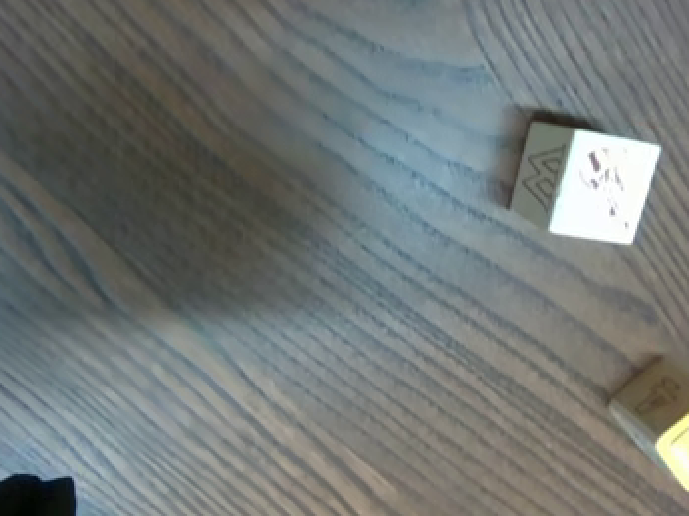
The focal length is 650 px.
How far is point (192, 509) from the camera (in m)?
0.227
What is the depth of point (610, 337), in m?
0.245
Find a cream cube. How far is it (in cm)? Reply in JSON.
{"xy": [588, 172], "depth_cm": 18.9}
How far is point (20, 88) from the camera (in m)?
0.175
